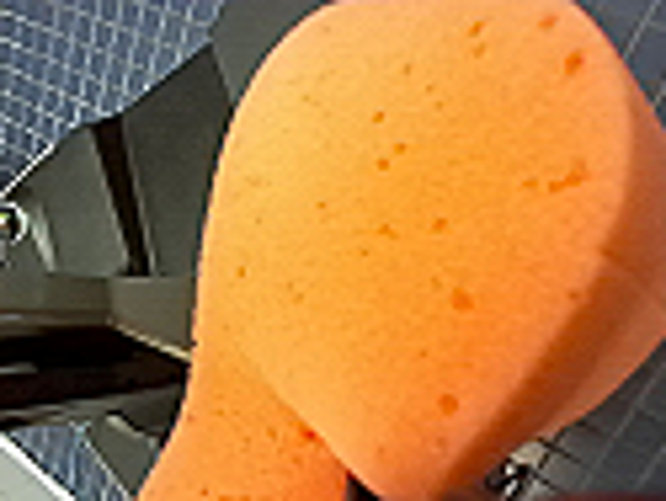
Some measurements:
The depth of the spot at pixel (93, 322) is 35.4 cm.
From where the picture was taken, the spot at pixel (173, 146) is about 49.9 cm away.
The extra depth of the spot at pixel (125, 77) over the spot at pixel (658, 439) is 24.1 cm.
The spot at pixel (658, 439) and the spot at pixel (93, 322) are 64.8 cm apart.
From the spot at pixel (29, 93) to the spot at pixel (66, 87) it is 10.7 cm.
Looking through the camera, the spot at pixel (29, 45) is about 89.2 cm away.
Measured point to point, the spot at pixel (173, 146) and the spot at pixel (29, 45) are 65.0 cm apart.
